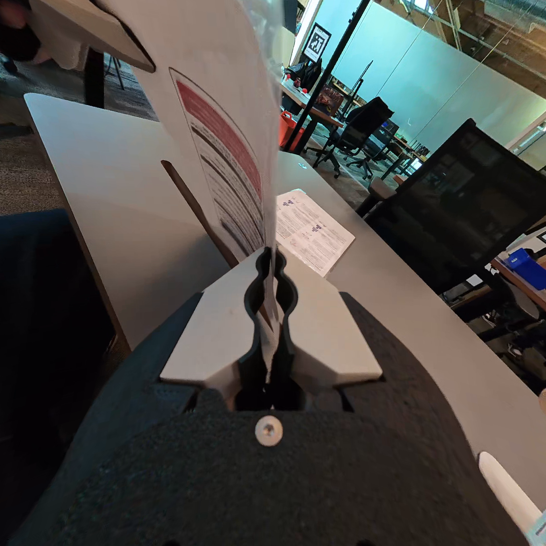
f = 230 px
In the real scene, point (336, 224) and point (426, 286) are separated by 32.8 cm, point to point.
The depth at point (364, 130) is 309.9 cm.
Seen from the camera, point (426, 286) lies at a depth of 67.8 cm.
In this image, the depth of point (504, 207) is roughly 85.8 cm.
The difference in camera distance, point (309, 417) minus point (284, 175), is -63.6 cm.
